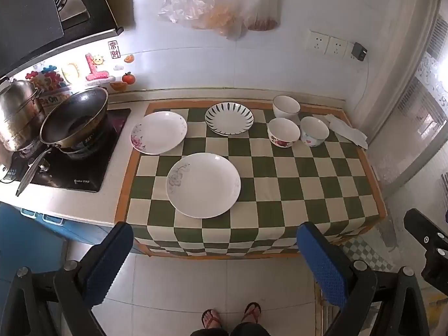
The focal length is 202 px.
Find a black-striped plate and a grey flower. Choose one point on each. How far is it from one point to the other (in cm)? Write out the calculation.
Black-striped plate: pixel (228, 118), depth: about 77.2 cm
Grey flower: pixel (176, 178), depth: about 59.3 cm
Offset across the image: about 27.7 cm
Depth offset = 77.2 - 59.3 = 17.9 cm
Total distance = sqrt(offset across the image^2 + depth offset^2) = sqrt(27.7^2 + 17.9^2) = 33.0 cm
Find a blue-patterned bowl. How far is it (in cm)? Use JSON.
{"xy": [314, 131], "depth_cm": 70.2}
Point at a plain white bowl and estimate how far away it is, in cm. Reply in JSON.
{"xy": [286, 108], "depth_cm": 77.3}
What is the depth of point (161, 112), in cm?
74.3
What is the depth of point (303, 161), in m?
0.66
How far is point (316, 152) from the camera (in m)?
0.68
